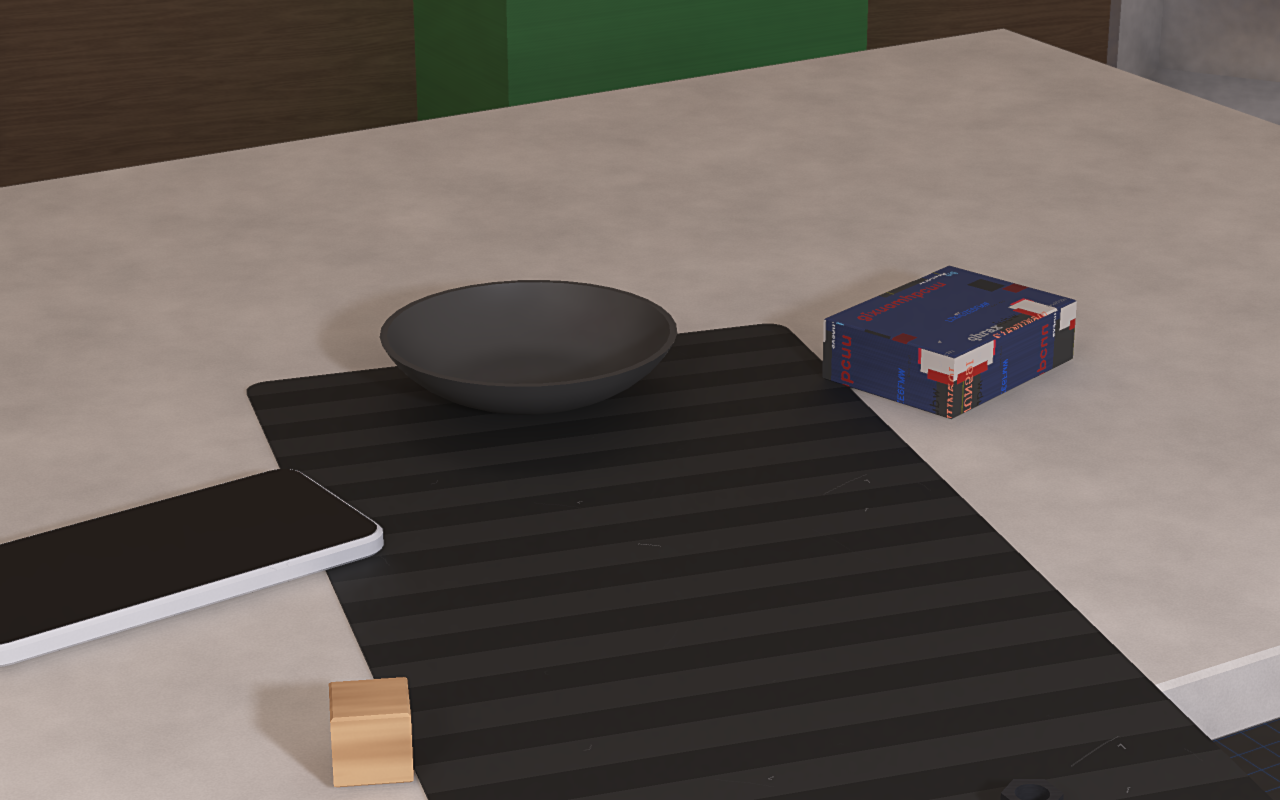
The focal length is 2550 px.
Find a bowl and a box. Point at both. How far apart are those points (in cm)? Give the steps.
Bowl: pixel (528, 344), depth ≈ 110.0 cm
Box: pixel (948, 340), depth ≈ 104.1 cm
Gap across the image ≈ 17.4 cm
Depth gap = 110.0 - 104.1 = 5.9 cm
Total distance = √(gap across the image² + depth gap²) = √(17.4² + 5.9²) = 18.4 cm
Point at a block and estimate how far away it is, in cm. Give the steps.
Pixel: (371, 732)
Edge pixels: (368, 680), (374, 784)
Size in the image = √((374 - 368)² + (784 - 680)²) = 104 px
True size ≈ 3.2 cm
Distance from the camera = focal length · true size / size in the image = 2550 · 3.2 / 104 = 78.5 cm
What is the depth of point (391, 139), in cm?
140.6
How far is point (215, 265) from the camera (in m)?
1.215
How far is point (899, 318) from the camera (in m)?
1.065
